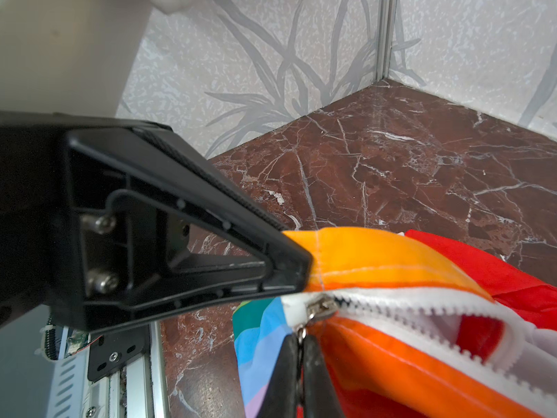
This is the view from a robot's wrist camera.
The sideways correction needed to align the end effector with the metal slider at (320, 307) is 1.0 centimetres right.
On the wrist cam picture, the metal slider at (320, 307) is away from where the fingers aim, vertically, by 1.7 centimetres up.
